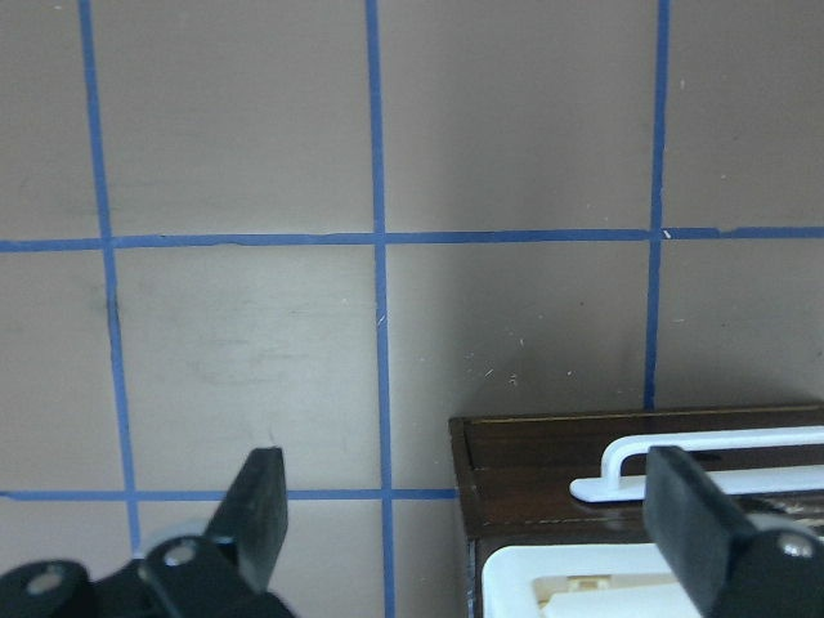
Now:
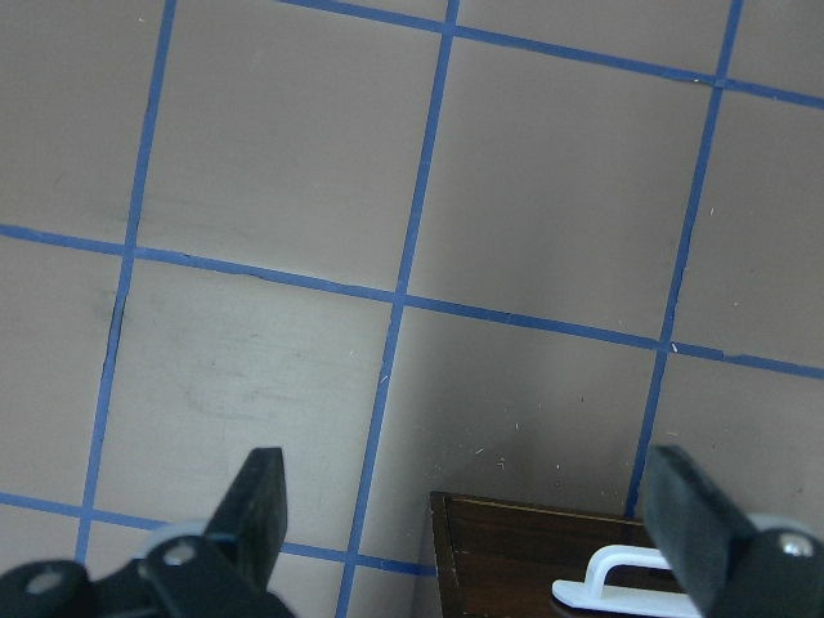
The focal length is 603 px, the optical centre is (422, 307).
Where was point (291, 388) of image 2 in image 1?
[293, 345]
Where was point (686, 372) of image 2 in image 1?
[683, 257]
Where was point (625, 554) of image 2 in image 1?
[636, 443]
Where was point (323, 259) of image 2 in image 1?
[297, 213]
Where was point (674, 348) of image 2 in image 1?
[666, 234]
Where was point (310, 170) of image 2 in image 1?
[265, 125]
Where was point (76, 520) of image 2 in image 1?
[123, 504]
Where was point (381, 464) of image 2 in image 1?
[395, 401]
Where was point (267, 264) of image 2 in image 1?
[243, 229]
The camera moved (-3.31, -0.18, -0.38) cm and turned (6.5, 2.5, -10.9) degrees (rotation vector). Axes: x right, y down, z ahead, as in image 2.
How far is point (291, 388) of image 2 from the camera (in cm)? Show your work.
Match in image 1: (293, 345)
Lens distortion: small
Without the rotation = (293, 345) rotated by (-6.5, -2.5, 10.9) degrees = (252, 386)
Disparity in x = 252 − 291 = -39 px
Pixels from centre = 252 − 422 = -170 px
Depth = (focal length × move right − pixels from centre × move ahead) / disparity = (603 × (-3.31) − (-170) × (-0.38)) / (-39) = (-1995.93 − 64.6) / (-39) = -2060.53 / (-39) = 52.8 cm
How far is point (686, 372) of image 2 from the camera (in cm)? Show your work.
Match in image 1: (683, 257)
Lens distortion: small
Without the rotation = (683, 257) rotated by (-6.5, -2.5, 10.9) degrees = (651, 372)
Disparity in x = 651 − 686 = -35 px
Pixels from centre = 651 − 422 = 229 px
Depth = (focal length × move right − pixels from centre × move ahead) / disparity = (603 × (-3.31) − 229 × (-0.38)) / (-35) = (-1995.93 − (-87.02)) / (-35) = -1908.91 / (-35) = 54.5 cm
